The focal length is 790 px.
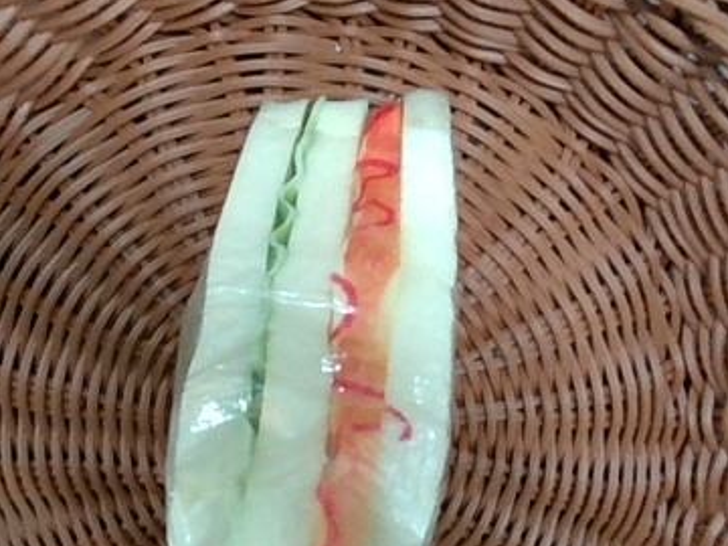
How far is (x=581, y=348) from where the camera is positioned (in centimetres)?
21.7

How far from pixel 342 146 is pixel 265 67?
44mm

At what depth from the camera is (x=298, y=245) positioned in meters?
0.159

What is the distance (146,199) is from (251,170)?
0.164 ft

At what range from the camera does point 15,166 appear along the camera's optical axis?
0.692 feet

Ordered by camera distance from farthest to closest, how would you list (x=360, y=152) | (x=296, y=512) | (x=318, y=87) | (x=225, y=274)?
1. (x=318, y=87)
2. (x=360, y=152)
3. (x=225, y=274)
4. (x=296, y=512)

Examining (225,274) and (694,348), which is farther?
(694,348)

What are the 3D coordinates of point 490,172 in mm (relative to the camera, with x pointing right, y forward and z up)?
(34, 212, 26)

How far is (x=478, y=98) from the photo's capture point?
210 mm

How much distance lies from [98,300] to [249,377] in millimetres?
95

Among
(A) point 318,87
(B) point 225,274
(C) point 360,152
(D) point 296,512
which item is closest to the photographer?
(D) point 296,512

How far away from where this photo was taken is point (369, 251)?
0.158 meters

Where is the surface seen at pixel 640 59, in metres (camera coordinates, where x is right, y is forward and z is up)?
(0.063, 0.182, 0.048)

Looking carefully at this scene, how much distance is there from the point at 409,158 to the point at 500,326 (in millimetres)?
65

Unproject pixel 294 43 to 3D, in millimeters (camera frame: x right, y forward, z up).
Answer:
(-18, 207, 59)

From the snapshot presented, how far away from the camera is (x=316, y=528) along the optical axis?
12.1 cm

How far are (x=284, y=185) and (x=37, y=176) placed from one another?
0.265 feet

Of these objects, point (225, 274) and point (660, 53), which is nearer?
point (225, 274)

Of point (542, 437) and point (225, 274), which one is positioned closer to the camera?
point (225, 274)

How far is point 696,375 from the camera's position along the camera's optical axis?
219mm

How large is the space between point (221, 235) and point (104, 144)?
6.6 cm

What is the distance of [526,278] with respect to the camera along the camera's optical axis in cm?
21.6

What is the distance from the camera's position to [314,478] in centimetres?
12.6
